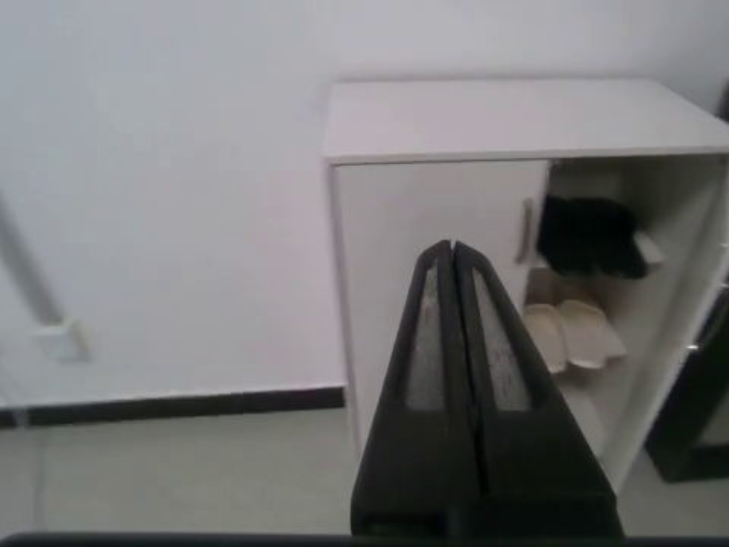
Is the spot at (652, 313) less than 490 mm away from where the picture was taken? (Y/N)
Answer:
N.
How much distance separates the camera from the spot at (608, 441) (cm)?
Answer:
Estimated at 87.5 cm.
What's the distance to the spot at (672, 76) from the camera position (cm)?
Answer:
It's 73.6 cm away.
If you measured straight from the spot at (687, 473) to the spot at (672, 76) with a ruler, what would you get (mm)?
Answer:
769 mm
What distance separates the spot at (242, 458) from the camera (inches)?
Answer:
42.2 in.
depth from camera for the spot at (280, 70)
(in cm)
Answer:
Estimated at 72.4 cm.
